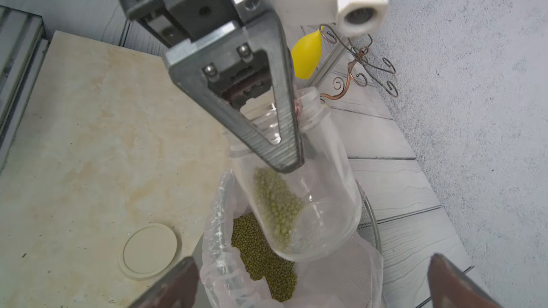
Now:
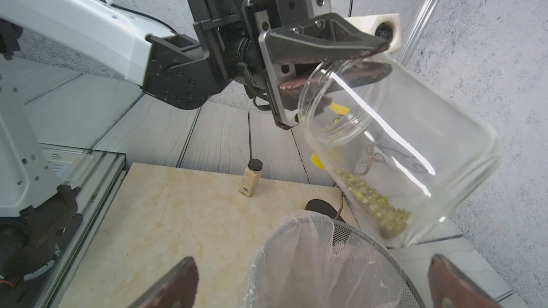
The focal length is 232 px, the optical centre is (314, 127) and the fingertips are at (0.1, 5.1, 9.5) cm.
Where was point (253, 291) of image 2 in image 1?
[221, 214]
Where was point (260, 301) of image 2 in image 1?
[229, 220]
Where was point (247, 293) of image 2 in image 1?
[216, 216]
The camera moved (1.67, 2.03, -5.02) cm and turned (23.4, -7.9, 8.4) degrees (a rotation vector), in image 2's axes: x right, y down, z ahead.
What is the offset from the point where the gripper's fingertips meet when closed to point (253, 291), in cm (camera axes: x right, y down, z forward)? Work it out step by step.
Match in image 1: (221, 214)
Lens distortion: small
Without the rotation = (221, 214) rotated by (-23.4, 7.9, -8.4) degrees = (260, 357)
Shift in y = 357 − 291 = 66 px
Pixels from centre = 357 − 127 = 230 px
Depth = (focal length × move down − pixels from centre × move ahead) ÷ shift = (232 × 2.03 − 230 × (-5.02)) ÷ 66 = (470.96 − (-1154.6)) ÷ 66 = 1625.56 ÷ 66 = 24.6 cm
Right of the camera ≈ -6.5 cm
Down from the camera ≈ 16.2 cm
Offset = (right, down, depth) − fingertips = (-6.5, 16.2, 24.6) − (0.1, 5.1, 9.5) = (-6.6, 11.1, 15.1) cm
Between the fingers? no
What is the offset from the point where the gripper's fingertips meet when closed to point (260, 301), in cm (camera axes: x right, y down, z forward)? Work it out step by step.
Match in image 1: (229, 220)
Lens distortion: small
Without the rotation = (229, 220) rotated by (-23.4, 7.9, -8.4) degrees = (269, 367)
Shift in y = 367 − 301 = 66 px
Pixels from centre = 367 − 127 = 240 px
Depth = (focal length × move down − pixels from centre × move ahead) ÷ shift = (232 × 2.03 − 240 × (-5.02)) ÷ 66 = (470.96 − (-1204.8)) ÷ 66 = 1675.76 ÷ 66 = 25.4 cm
Right of the camera ≈ -5.9 cm
Down from the camera ≈ 17.8 cm
Offset = (right, down, depth) − fingertips = (-5.9, 17.8, 25.4) − (0.1, 5.1, 9.5) = (-6.0, 12.7, 15.9) cm
Between the fingers? no
